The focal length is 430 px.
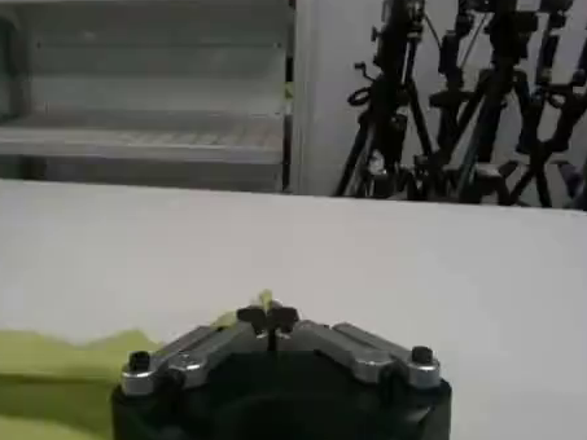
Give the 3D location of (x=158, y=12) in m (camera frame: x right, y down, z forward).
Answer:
(-0.406, -0.624, 1.259)

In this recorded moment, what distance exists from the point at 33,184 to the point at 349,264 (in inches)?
18.93

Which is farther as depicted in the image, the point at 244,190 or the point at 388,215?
the point at 244,190

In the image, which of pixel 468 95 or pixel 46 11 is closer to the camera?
pixel 468 95

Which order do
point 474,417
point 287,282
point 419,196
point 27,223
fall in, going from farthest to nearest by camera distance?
point 419,196 → point 27,223 → point 287,282 → point 474,417

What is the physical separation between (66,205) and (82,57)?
100.7 cm

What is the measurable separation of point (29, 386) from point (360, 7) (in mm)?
1381

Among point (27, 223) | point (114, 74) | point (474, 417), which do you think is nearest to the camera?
point (474, 417)

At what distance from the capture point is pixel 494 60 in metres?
1.08

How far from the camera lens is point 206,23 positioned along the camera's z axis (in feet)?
4.16

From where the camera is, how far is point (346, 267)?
420mm

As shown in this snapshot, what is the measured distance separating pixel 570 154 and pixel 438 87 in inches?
17.47

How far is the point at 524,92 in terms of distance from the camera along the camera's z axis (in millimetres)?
1106

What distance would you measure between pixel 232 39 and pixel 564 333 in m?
1.19

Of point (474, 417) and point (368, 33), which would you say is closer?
point (474, 417)

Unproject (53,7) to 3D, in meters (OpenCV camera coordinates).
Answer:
(-0.742, -0.660, 1.265)

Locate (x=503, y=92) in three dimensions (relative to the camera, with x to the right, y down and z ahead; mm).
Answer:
(506, -309, 1084)

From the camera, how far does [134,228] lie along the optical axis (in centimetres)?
47.9

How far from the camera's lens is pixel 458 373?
0.30 m

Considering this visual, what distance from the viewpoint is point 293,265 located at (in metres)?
0.42

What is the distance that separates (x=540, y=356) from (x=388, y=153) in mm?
751

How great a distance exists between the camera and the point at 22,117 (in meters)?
1.32

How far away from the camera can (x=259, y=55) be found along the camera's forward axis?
4.246 feet
